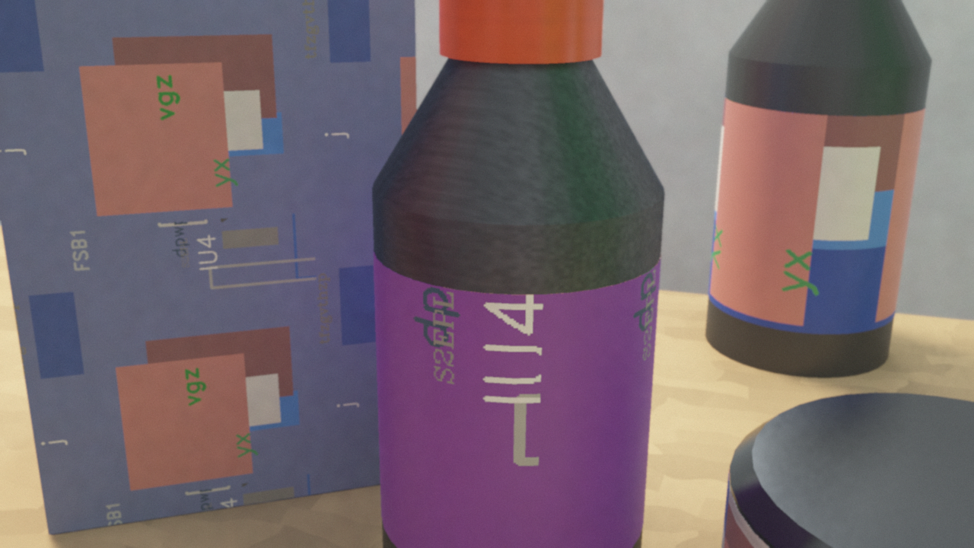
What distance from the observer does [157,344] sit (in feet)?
0.736

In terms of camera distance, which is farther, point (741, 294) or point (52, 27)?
point (741, 294)

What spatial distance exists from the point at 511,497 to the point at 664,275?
23.26 inches

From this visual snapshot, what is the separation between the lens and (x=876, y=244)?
12.01 inches

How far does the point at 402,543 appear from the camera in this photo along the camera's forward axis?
0.200m

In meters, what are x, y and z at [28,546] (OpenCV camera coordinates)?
(-0.104, 0.062, 0.228)

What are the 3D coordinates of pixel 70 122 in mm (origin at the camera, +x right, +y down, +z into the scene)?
(-85, -31, 205)

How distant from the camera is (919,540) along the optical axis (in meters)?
0.171

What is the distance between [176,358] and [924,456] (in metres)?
0.160

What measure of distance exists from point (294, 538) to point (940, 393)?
20.0 cm

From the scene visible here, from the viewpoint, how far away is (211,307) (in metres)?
0.225

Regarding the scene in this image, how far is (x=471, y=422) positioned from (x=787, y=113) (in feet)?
0.540

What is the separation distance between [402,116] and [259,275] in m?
0.048

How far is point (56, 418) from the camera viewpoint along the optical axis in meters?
0.223

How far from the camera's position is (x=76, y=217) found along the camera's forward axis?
0.211 m

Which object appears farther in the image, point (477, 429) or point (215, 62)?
point (215, 62)

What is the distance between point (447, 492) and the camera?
18.7cm

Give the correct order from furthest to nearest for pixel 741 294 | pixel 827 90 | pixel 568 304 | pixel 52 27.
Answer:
pixel 741 294 → pixel 827 90 → pixel 52 27 → pixel 568 304

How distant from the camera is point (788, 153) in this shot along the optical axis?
0.980 feet

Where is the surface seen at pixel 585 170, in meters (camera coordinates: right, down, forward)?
(0.017, -0.018, 0.172)

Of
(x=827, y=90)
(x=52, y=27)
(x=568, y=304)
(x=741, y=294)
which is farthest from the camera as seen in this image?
(x=741, y=294)

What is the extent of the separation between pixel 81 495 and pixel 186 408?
0.031 meters
